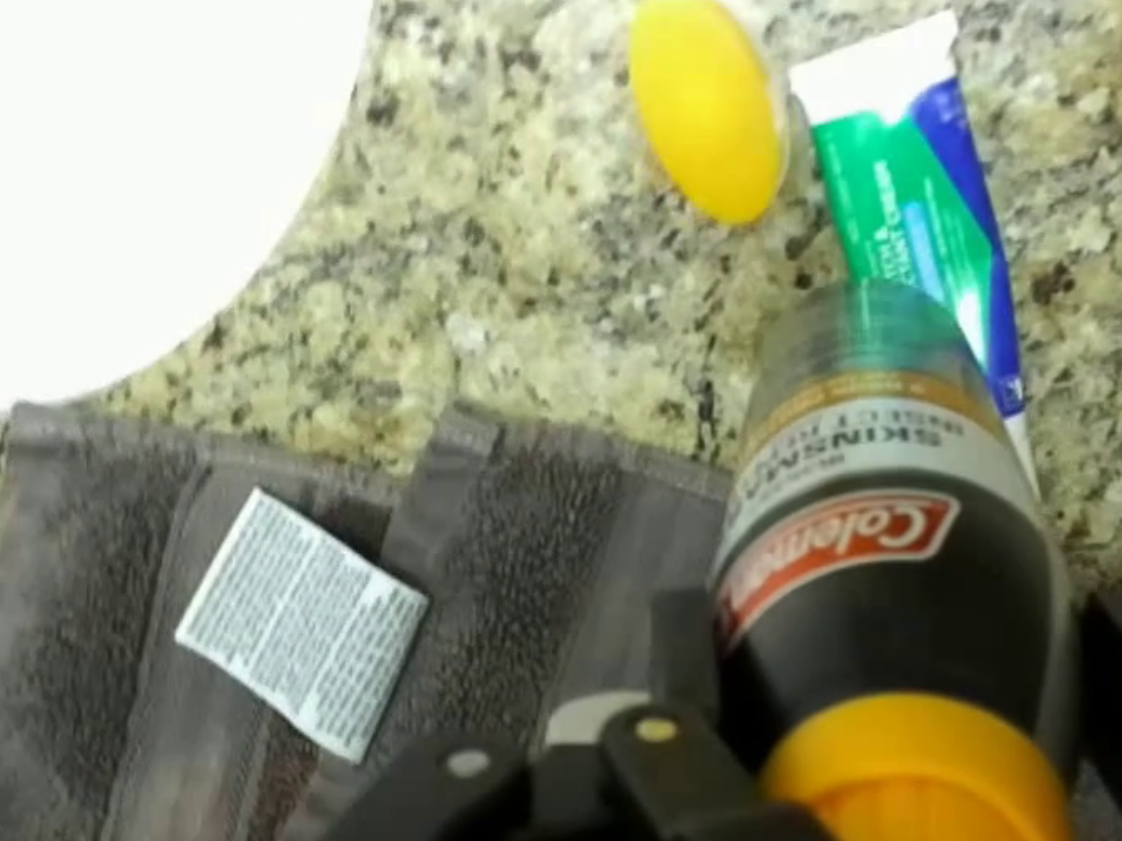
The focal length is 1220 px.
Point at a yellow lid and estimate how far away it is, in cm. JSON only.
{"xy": [710, 103], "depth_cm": 17.8}
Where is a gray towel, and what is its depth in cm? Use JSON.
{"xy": [112, 765], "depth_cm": 32.5}
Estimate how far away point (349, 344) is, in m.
0.316
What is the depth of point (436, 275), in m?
0.307
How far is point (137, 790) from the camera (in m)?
0.326
